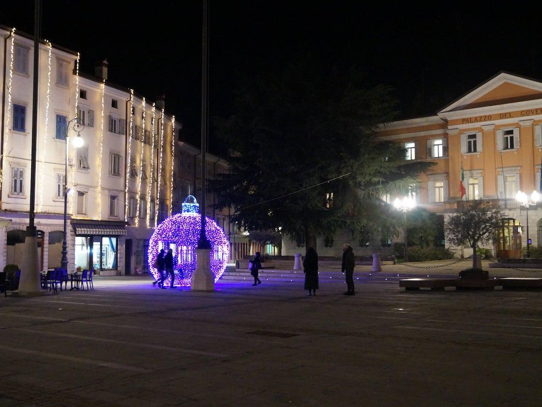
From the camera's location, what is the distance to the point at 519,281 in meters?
23.6

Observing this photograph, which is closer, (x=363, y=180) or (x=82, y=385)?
(x=82, y=385)

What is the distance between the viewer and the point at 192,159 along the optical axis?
62878 millimetres

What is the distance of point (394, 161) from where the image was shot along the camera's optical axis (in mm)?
47207

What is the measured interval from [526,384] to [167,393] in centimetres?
422

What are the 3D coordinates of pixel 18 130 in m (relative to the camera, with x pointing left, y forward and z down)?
(14.46, 36.31, -4.17)

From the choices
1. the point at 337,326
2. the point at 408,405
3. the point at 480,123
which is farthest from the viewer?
the point at 480,123

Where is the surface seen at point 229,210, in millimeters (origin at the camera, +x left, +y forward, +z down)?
(3584, 55017, 610)

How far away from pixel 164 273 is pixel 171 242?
1.37 m

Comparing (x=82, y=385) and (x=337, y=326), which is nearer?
(x=82, y=385)

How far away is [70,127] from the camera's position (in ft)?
131

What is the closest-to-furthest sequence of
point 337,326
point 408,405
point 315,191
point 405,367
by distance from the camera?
point 408,405 → point 405,367 → point 337,326 → point 315,191

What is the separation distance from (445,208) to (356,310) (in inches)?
1662

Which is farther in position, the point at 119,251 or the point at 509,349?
the point at 119,251

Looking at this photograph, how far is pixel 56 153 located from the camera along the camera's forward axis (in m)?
39.1

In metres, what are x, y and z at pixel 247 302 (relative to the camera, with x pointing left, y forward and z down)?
(0.72, 19.37, 2.97)

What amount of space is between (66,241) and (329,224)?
1760 centimetres

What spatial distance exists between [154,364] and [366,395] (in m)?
3.29

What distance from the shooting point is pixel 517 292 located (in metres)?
22.9

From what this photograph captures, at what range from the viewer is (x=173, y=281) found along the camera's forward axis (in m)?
26.9

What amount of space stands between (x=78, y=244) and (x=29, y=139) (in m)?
8.17

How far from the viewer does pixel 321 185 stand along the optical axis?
43967 millimetres

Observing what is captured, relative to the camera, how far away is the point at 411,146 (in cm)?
5998
